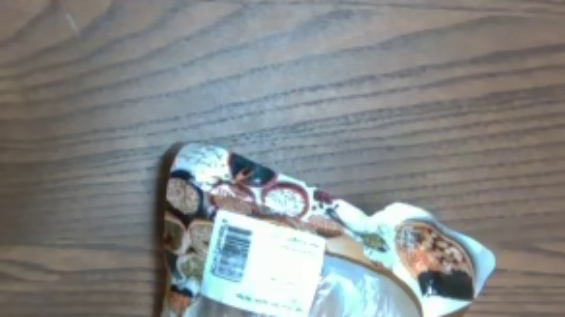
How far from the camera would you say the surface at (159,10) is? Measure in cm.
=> about 30.8 centimetres
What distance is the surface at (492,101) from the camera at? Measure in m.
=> about 0.352 metres
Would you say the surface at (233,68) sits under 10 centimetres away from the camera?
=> no
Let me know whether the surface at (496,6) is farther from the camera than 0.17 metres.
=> yes
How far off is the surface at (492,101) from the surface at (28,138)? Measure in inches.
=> about 9.4 inches
